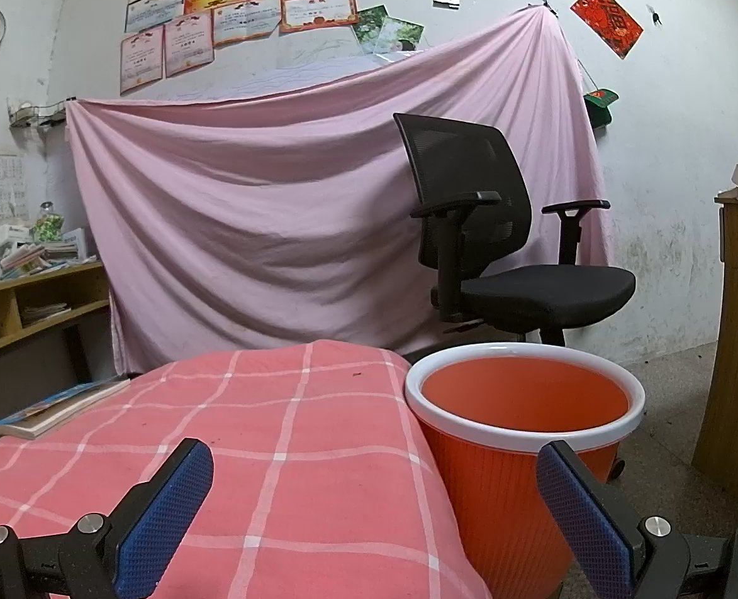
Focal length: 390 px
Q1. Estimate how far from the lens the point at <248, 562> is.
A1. Depth: 16.2cm.

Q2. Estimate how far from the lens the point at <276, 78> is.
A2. Depth: 116.3cm.

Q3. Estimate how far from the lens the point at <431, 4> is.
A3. Depth: 113.9cm.

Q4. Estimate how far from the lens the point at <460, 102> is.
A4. Depth: 119.3cm.

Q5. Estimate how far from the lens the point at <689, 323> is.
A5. Depth: 140.5cm.

